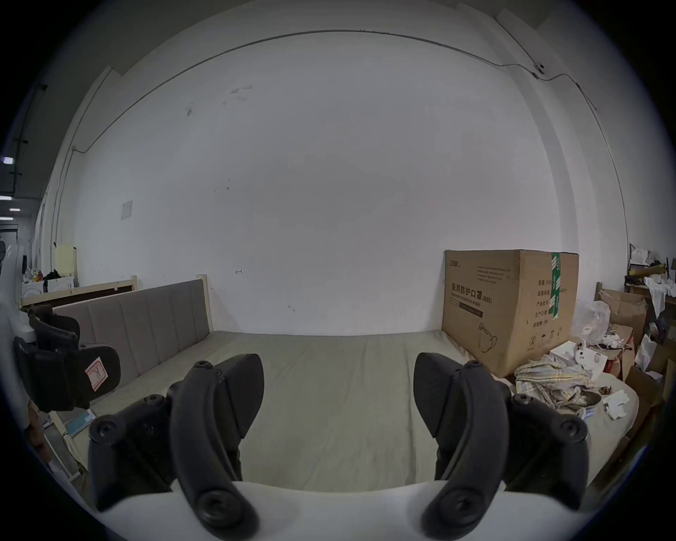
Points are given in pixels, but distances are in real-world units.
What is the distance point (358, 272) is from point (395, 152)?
76.8 centimetres

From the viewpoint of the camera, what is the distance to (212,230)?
110.6 cm

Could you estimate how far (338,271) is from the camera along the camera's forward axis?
3.665ft

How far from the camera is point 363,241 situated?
1103 millimetres

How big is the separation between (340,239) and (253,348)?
29.57 inches

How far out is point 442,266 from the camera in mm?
1108

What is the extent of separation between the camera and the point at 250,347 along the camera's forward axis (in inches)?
36.94

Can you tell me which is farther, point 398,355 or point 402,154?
point 402,154

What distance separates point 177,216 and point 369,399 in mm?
1585

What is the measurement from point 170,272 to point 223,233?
560 millimetres

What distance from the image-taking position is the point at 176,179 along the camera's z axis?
3.535 ft

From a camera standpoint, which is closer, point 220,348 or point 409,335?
point 220,348

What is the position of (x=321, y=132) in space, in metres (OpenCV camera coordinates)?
(-0.103, -0.857, 1.048)

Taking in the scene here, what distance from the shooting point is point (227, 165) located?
42.20 inches

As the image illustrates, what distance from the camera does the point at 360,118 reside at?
1.034 metres

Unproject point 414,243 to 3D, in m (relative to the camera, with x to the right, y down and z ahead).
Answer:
(0.443, -0.161, 1.100)

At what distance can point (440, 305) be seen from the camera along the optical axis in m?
1.126

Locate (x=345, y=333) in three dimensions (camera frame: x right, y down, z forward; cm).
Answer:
(4.3, 36.8, 114.1)

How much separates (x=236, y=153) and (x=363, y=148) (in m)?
0.830

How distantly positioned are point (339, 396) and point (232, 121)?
5.678 feet

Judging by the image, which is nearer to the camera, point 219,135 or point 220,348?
point 220,348
